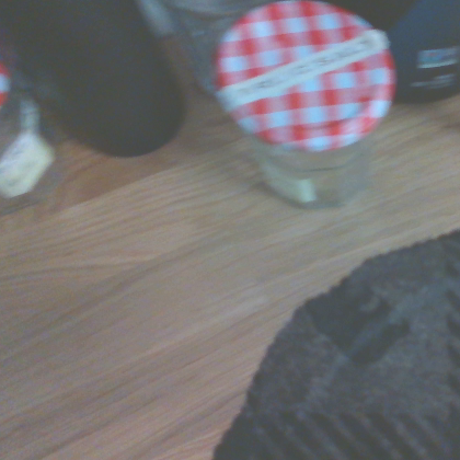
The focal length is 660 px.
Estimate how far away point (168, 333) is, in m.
0.365
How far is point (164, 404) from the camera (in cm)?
35.1
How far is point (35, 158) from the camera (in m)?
0.380
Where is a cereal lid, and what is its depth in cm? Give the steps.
Position in the image: (307, 79)
Endpoints: (217, 75), (393, 75)
Span in pixels = 393 − 217 = 176 px
Actual span ≈ 7.9 cm
Distance = focal length × actual span ÷ span in pixels = 660 × 7.9 ÷ 176 = 29.6 cm
